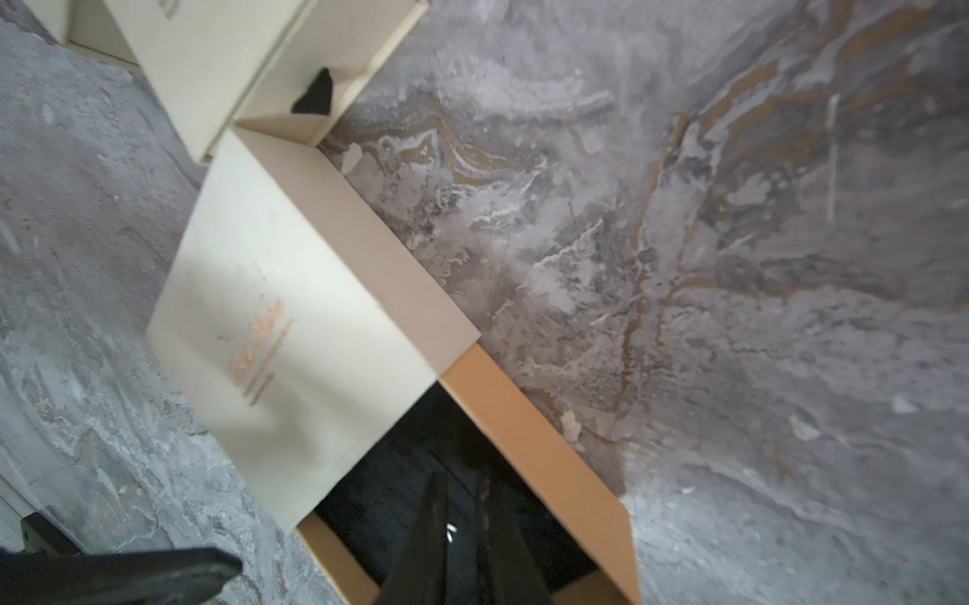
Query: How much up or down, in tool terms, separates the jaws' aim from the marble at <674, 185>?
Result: Up: 7.3 centimetres
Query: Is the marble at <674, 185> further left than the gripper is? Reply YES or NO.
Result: NO
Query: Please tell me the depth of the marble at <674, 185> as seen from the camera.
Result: 9.1 centimetres
